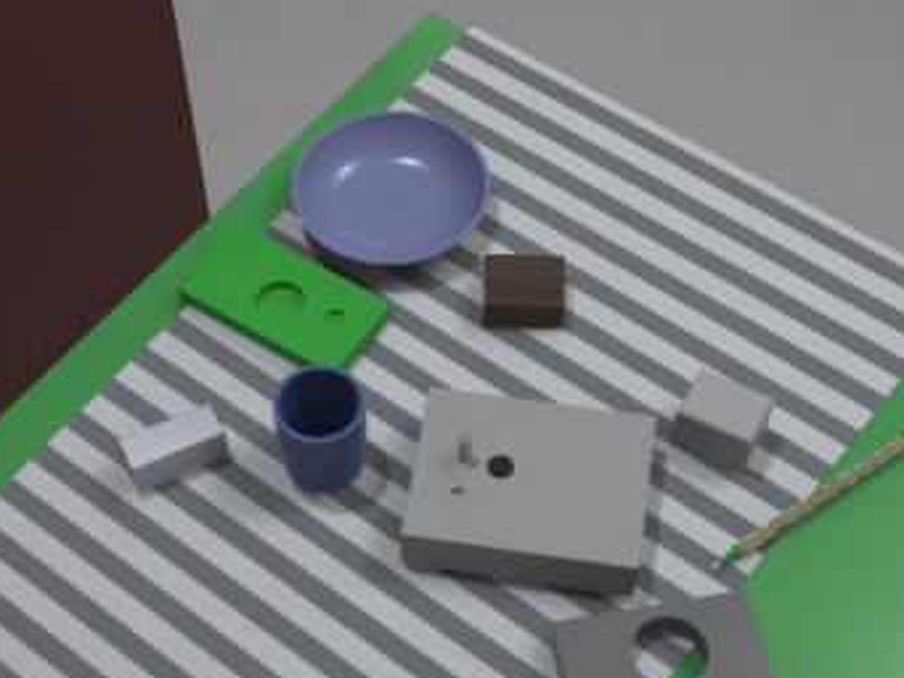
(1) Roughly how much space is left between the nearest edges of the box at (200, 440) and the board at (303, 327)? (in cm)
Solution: 6
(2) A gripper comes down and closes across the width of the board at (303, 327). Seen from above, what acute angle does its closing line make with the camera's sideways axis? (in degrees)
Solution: 58
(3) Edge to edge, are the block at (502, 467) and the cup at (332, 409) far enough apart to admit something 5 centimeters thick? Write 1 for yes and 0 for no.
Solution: 0
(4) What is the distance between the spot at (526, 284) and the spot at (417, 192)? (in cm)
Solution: 10
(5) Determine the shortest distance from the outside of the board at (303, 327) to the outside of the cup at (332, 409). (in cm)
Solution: 2
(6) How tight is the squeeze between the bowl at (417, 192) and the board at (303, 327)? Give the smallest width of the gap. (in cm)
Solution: 1
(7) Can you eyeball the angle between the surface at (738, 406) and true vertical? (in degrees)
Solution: 90
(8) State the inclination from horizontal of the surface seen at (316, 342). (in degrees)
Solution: 0
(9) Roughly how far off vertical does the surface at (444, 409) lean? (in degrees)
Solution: 90
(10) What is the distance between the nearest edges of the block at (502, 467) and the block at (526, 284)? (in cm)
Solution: 6
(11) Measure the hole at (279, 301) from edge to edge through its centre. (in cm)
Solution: 3
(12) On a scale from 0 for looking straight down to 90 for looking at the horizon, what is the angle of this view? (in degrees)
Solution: 35
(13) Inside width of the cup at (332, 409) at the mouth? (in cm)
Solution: 4
